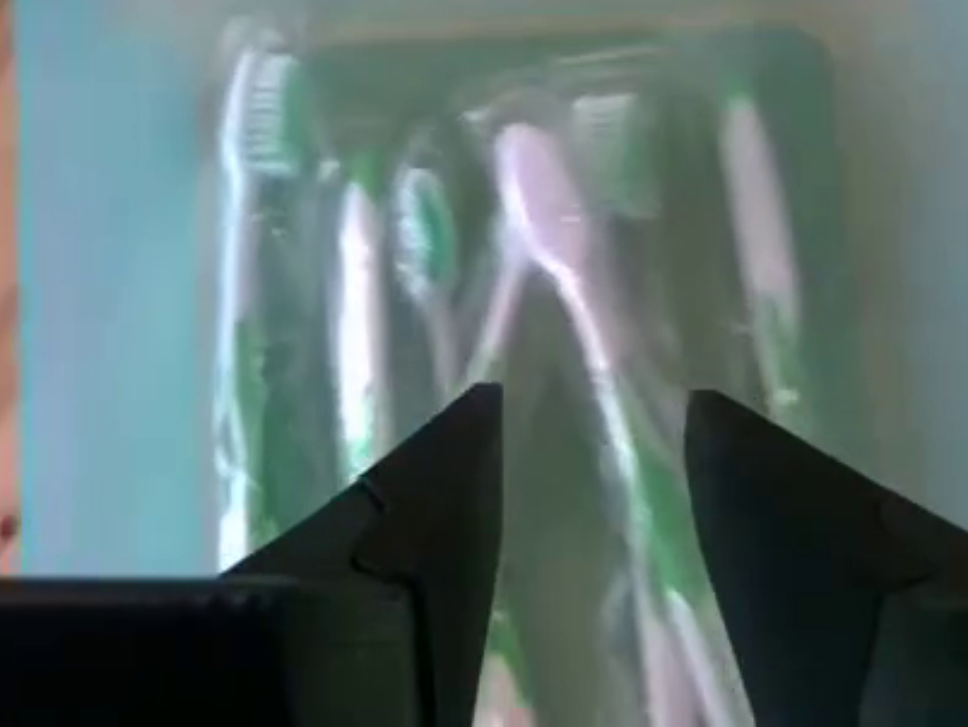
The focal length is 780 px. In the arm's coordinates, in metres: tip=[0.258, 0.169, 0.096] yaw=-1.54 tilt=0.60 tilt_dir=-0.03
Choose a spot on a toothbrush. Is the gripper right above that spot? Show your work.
Toothbrush: pixel (658, 511)
Where the gripper would land: (561, 460)
Error right in the image ≈ 0.022 m
Error up in the image ≈ -0.012 m
Image right, in the arm's axes = (cos(yaw), sin(yaw)) = (cos(-1.54), sin(-1.54)) = (0.031, -1.000)
Image up, in the arm's axes = (-sin(yaw), cos(yaw)) = (1.000, 0.031)
Move = error right · image right + error up · image up = 0.022 · (0.031, -1.000) + (-0.012) · (1.000, 0.031) = (-0.011, -0.022) m
New position = tip + move = (0.258, 0.169) + (-0.011, -0.022) = (0.247, 0.147) m
Length of the move = √((-0.011)² + (-0.022)²) = 0.025 m
Lined up (within 0.02 m)? 0.025 ≥ 0.02, so no
